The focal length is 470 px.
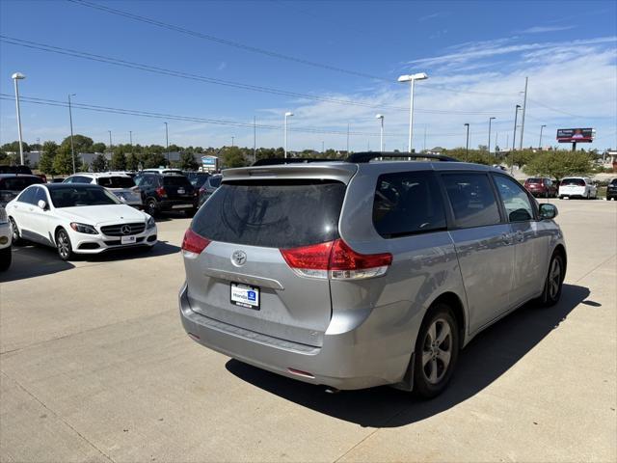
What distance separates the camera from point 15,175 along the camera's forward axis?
1408 centimetres

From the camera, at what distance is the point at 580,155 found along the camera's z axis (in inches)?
2037

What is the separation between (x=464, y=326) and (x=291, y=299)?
164 centimetres

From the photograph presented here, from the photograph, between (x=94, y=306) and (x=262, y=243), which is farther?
(x=94, y=306)

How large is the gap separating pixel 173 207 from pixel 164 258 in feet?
29.9

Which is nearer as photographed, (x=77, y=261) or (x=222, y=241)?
(x=222, y=241)

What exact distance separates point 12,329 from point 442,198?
4.77 metres

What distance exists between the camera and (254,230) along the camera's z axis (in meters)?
3.28

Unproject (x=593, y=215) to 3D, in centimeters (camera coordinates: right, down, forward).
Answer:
(1241, -69, 2036)

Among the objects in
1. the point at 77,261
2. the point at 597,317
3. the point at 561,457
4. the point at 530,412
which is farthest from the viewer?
the point at 77,261

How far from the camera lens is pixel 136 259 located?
9234 mm

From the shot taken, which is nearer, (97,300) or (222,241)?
(222,241)

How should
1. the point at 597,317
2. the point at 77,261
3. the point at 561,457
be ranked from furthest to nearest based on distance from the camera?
the point at 77,261 > the point at 597,317 > the point at 561,457

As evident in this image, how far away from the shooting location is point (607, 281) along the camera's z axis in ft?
24.7

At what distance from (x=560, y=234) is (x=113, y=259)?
7850 mm

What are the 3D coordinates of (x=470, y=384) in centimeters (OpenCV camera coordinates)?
(134, 126, 385)

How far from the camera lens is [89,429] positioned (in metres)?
3.18

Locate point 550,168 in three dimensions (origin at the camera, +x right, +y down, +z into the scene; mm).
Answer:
(27231, -7092, 52469)

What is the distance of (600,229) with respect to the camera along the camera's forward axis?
49.4ft

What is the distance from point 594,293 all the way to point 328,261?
561 centimetres

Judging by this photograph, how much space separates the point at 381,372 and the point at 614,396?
2.03m

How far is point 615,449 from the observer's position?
2945 mm

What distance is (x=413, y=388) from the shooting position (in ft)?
11.1
